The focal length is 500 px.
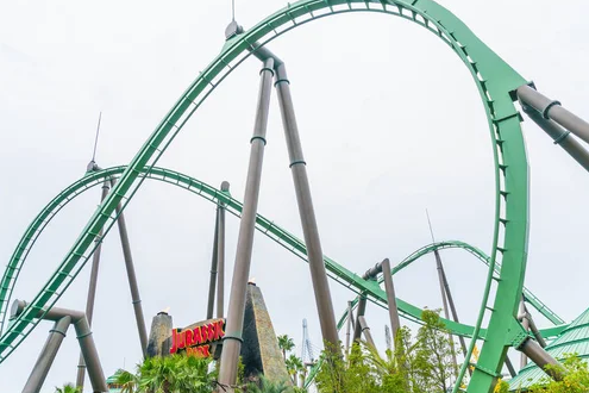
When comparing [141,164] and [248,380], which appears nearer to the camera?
[248,380]

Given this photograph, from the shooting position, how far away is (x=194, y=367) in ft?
43.5

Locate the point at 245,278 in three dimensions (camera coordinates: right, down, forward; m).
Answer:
(-1.26, 2.09, 12.82)

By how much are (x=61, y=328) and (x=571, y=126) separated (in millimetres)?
16666

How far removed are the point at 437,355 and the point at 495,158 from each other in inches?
388

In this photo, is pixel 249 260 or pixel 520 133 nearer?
pixel 520 133

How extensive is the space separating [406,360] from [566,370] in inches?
376

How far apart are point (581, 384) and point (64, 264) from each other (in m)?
16.5

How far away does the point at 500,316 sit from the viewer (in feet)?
27.7

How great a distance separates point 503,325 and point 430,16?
265 inches

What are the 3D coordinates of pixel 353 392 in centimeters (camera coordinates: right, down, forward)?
(165, 544, 1393)

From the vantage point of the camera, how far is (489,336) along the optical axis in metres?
8.48

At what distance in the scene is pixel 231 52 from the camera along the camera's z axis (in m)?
16.7

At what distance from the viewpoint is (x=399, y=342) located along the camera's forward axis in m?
17.2

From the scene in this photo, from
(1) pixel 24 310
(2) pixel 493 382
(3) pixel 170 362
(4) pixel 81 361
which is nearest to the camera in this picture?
(2) pixel 493 382

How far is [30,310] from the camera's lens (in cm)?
1778

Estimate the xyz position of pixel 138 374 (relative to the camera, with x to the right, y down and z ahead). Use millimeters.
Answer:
(-4298, 4901, 13632)

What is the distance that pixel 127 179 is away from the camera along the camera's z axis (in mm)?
18182

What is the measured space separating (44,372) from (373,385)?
1101 cm

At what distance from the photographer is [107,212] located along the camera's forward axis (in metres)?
18.2

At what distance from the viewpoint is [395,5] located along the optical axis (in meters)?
12.3

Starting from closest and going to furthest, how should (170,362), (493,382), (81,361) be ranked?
(493,382), (170,362), (81,361)

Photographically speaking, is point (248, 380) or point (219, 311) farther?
point (219, 311)
